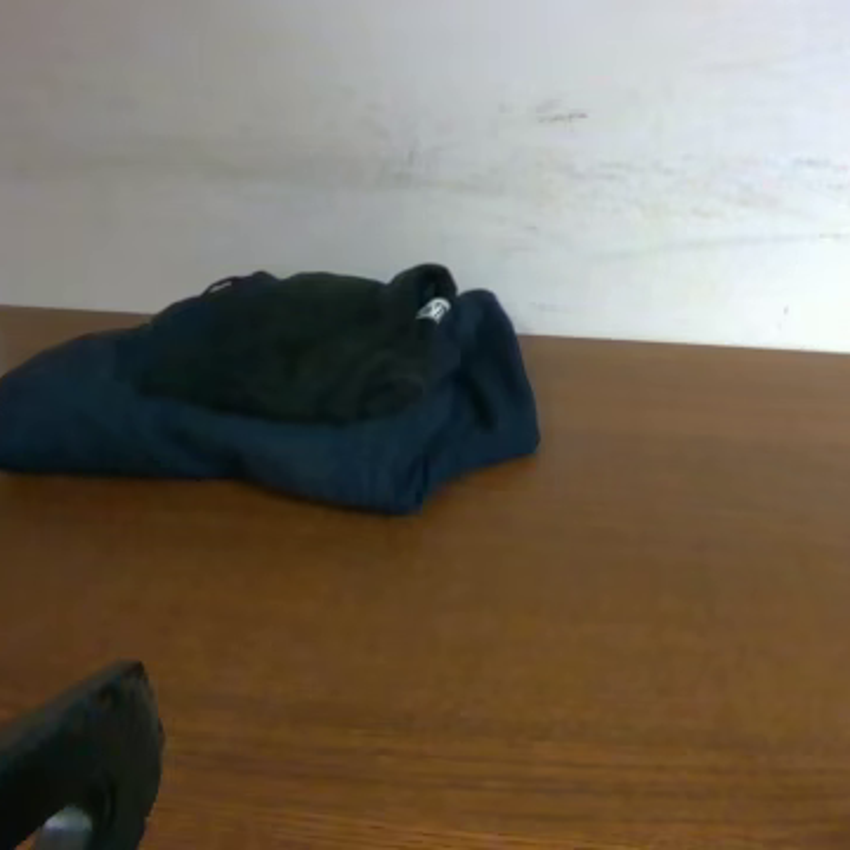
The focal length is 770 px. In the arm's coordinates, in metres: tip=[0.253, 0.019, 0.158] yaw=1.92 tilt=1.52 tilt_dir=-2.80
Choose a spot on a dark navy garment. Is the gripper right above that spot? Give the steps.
Dark navy garment: pixel (67, 421)
Where the gripper would land: below the picture
Gap right in the picture ≈ -0.249 m
Gap up in the picture ≈ 0.294 m
Picture right, in the arm's axes = (cos(yaw), sin(yaw)) = (cos(1.92), sin(1.92)) = (-0.342, 0.940)
Picture up, in the arm's axes = (-sin(yaw), cos(yaw)) = (-0.940, -0.342)
Move = gap right × picture right + gap up × picture up = -0.249 × (-0.342, 0.940) + 0.294 × (-0.940, -0.342) = (-0.191, -0.335) m
New position = tip + move = (0.253, 0.019) + (-0.191, -0.335) = (0.062, -0.316) m
Length of the move = √((-0.191)² + (-0.335)²) = 0.386 m
Lined up (within 0.02 m)? 0.386 ≥ 0.02, so no
